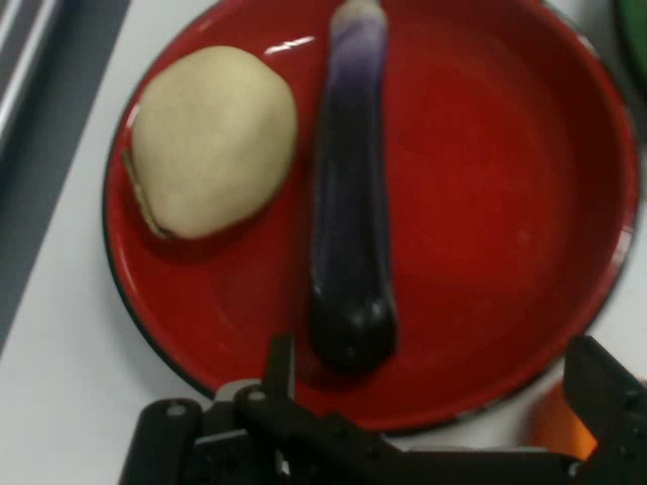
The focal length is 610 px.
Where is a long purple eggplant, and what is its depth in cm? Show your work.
Location: (354, 320)
Endpoints: (315, 186), (385, 186)
Size in the image = 385 - 315 = 70 px
Actual size ~ 3.1 cm
Depth = focal length * actual size / size in the image = 610 * 3.1 / 70 = 27.0 cm
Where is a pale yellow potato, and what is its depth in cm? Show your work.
Location: (214, 128)
Endpoints: (214, 47), (214, 231)
Size in the image = 231 - 47 = 184 px
Actual size ~ 8.3 cm
Depth = focal length * actual size / size in the image = 610 * 8.3 / 184 = 27.5 cm
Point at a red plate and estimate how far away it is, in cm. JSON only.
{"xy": [513, 181], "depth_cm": 29.5}
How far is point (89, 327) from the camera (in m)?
0.306
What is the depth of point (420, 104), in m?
0.318
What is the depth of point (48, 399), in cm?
29.7
